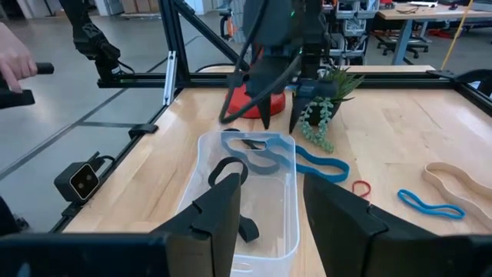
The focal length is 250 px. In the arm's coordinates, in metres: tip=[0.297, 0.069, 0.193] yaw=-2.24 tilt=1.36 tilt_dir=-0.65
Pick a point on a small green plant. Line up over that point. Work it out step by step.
Small green plant: pixel (323, 111)
Where the gripper would land: below the picture
Gap right in the picture ≈ 0.119 m
Gap up in the picture ≈ 0.339 m
Picture right, in the arm's axes = (cos(yaw), sin(yaw)) = (cos(-2.24), sin(-2.24)) = (-0.620, -0.784)
Picture up, in the arm's axes = (-sin(yaw), cos(yaw)) = (0.784, -0.620)
Move = gap right × picture right + gap up × picture up = 0.119 × (-0.620, -0.784) + 0.339 × (0.784, -0.620) = (0.192, -0.303) m
Target = tip + move = (0.297, 0.069) + (0.192, -0.303) = (0.489, -0.234) m
Distance to move = √(0.192² + (-0.303)²) = 0.359 m
Already lined up (within 0.02 m)? 0.359 ≥ 0.02, so no
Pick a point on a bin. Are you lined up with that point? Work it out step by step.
Bin: pixel (250, 191)
Where the gripper would land: below the picture
Gap right in the picture ≈ -0.022 m
Gap up in the picture ≈ 0.195 m
Picture right, in the arm's axes = (cos(yaw), sin(yaw)) = (cos(-2.24), sin(-2.24)) = (-0.620, -0.784)
Picture up, in the arm's axes = (-sin(yaw), cos(yaw)) = (0.784, -0.620)
Move = gap right × picture right + gap up × picture up = -0.022 × (-0.620, -0.784) + 0.195 × (0.784, -0.620) = (0.167, -0.104) m
Target = tip + move = (0.297, 0.069) + (0.167, -0.104) = (0.464, -0.035) m
Distance to move = √(0.167² + (-0.104)²) = 0.197 m
Lined up (within 0.02 m)? 0.197 ≥ 0.02, so no
